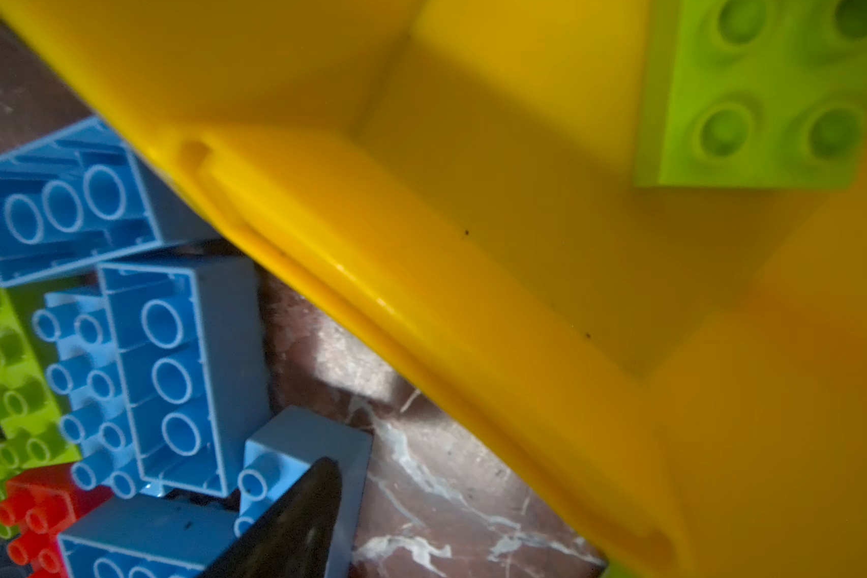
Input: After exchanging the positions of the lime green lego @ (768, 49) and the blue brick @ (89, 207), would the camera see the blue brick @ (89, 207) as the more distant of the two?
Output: No.
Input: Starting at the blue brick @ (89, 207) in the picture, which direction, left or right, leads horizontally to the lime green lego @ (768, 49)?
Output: Right.
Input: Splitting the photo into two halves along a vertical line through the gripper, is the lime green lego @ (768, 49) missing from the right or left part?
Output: Left.
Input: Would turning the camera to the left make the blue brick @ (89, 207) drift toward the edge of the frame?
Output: No.
